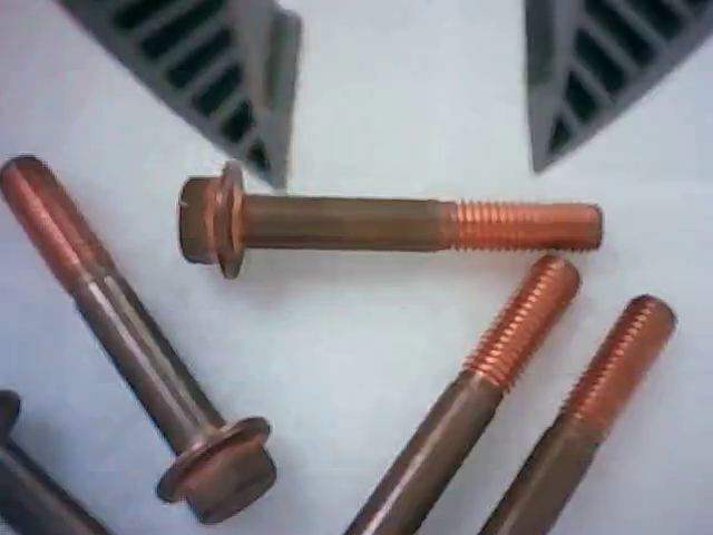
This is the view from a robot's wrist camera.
Quick one: depth of the point at <495, 219>? (in meters) Tell me briefly.
The point at <495, 219> sits about 0.170 m away.
please estimate depth for the point at <615, 206>
(in meters) Tell me briefly.
The camera is 0.190 m from the point at <615, 206>.
Now find how far the point at <449, 164> is from the point at <468, 191>. (in meters) Tell me briefly.
It's about 0.013 m.
How far is it from the point at <615, 206> over to the point at <263, 259>? (in meters) Tell me briefly.
Straight line: 0.134 m.
